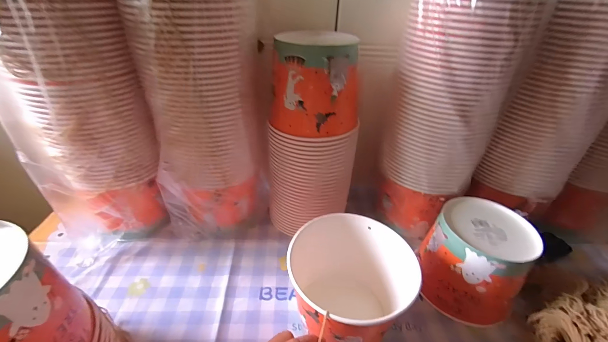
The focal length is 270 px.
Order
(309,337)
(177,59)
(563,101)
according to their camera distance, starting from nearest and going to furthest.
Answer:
(309,337)
(177,59)
(563,101)

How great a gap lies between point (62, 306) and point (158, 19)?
31.8cm

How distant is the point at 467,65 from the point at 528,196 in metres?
0.289

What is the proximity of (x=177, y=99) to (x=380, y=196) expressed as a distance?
1.328 ft

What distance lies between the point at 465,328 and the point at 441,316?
0.113 ft

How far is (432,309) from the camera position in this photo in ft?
1.440

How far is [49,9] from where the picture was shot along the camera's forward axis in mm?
304

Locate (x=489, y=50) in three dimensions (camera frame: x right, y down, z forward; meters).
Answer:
(0.235, -0.152, 0.346)

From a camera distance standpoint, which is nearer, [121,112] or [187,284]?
[121,112]

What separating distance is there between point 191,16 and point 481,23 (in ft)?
1.140

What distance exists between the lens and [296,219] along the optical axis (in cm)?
53.1

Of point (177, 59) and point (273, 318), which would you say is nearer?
point (177, 59)

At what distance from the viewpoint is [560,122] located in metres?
0.404

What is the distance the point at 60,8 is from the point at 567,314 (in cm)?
76.4

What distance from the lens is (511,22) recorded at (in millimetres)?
328

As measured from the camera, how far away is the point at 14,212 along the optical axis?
97.5cm

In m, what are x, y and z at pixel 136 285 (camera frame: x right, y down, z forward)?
(-0.276, 0.190, 0.452)

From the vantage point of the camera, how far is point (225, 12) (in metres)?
0.333

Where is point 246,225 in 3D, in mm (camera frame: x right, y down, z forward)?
(-116, 109, 550)

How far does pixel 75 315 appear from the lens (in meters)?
0.280

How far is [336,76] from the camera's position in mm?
398

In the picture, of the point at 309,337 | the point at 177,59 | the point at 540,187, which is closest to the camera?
the point at 309,337

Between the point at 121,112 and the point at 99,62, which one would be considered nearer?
the point at 99,62
